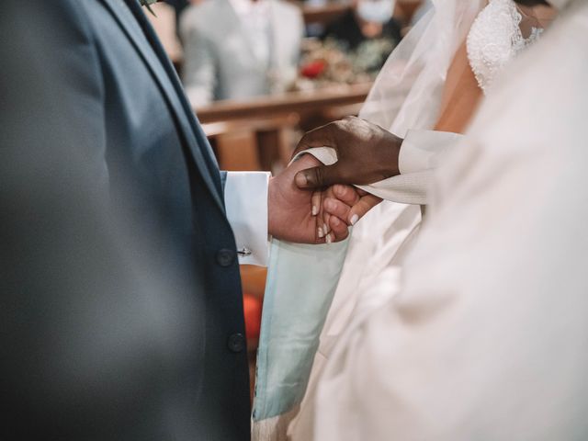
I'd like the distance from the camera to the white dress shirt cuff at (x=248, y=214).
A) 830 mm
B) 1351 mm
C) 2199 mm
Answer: A)
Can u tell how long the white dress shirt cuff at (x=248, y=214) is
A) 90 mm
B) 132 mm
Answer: A)
